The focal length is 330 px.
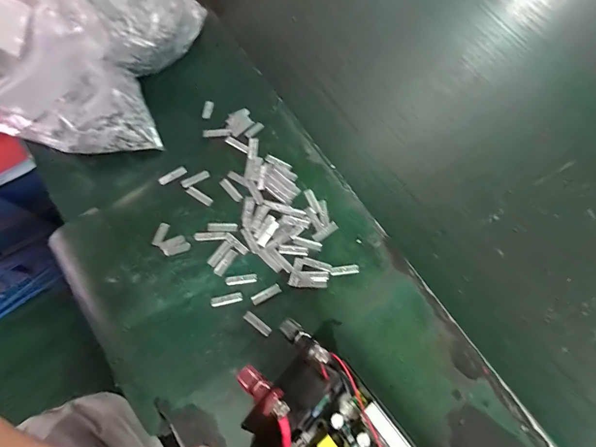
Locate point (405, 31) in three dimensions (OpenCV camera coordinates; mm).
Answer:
(379, -678, 1175)

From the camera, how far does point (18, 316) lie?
3.098 feet

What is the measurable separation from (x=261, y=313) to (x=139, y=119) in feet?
0.84

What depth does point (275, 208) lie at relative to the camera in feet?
1.23

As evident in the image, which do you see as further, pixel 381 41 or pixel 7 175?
pixel 381 41

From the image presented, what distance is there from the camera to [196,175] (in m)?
0.38

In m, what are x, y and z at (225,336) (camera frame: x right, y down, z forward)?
(-0.073, 0.113, 0.334)

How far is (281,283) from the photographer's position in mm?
350

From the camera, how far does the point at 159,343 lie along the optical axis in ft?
1.06

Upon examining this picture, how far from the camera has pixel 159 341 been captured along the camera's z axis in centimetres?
32.3

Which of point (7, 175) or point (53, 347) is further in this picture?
point (53, 347)

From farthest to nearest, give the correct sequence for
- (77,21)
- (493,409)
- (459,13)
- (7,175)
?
(459,13) > (7,175) > (493,409) > (77,21)

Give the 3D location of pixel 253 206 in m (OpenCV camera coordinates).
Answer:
(-0.050, -0.019, 0.374)

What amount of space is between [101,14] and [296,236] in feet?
0.96

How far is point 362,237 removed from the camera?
37.1cm

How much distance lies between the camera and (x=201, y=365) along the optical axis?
0.32m

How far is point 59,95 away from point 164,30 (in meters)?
0.12

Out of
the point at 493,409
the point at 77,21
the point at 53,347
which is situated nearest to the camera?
the point at 77,21

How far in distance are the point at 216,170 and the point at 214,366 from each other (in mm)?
211

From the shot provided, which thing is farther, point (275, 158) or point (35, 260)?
point (35, 260)

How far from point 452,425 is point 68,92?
1.636ft

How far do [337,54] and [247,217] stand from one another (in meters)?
0.91

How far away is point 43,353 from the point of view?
91.3cm
